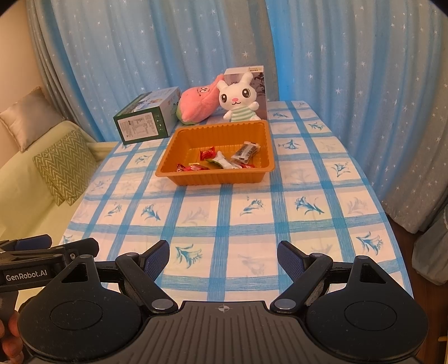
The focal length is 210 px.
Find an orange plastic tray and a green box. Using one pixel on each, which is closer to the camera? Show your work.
Orange plastic tray: pixel (227, 137), depth ≈ 59.5 cm
Green box: pixel (150, 118), depth ≈ 67.7 cm
Comparison: 59.5 < 67.7
Answer: orange plastic tray
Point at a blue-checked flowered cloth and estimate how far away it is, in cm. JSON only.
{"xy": [318, 201], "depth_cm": 42.1}
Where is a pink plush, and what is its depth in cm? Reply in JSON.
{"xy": [198, 102], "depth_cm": 69.8}
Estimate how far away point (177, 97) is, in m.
0.818
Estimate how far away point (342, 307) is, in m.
0.050
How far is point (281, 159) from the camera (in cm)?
53.7
